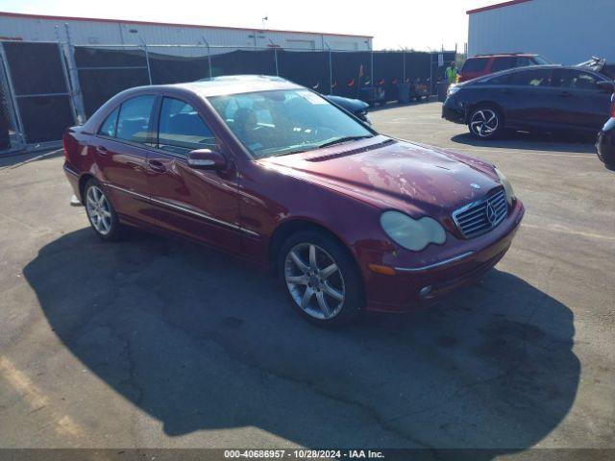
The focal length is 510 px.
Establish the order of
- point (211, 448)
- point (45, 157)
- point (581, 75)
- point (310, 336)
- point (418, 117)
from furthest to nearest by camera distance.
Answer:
point (418, 117), point (45, 157), point (581, 75), point (310, 336), point (211, 448)

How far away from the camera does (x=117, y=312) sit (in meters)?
3.99

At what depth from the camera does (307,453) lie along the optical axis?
2.49 meters

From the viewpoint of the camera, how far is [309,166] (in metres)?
3.67

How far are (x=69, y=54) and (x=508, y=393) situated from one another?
45.0 feet

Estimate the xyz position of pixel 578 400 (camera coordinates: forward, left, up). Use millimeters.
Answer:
(2721, -1455, -912)

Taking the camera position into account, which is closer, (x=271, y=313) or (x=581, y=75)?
(x=271, y=313)

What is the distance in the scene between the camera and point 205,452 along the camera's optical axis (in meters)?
2.52

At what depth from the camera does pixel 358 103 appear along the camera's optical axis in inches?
451

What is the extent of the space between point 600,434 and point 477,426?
579 mm

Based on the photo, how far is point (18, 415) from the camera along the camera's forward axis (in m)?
2.88

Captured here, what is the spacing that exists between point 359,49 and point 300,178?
113 ft

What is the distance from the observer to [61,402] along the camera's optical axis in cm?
296

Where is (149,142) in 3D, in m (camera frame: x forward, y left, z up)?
(4.59, 1.44, 0.80)

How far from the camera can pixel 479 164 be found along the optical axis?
4160mm

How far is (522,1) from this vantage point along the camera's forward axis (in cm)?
2361

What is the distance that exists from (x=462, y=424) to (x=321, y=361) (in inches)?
37.3

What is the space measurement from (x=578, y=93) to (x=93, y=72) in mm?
11869

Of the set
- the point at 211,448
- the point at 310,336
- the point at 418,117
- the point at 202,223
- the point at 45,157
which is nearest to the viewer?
the point at 211,448

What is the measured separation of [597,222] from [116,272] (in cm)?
493

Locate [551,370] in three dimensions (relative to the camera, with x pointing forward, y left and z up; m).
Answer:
(2.97, -1.43, -0.82)

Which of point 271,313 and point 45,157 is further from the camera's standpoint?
point 45,157

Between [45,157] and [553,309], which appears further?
[45,157]
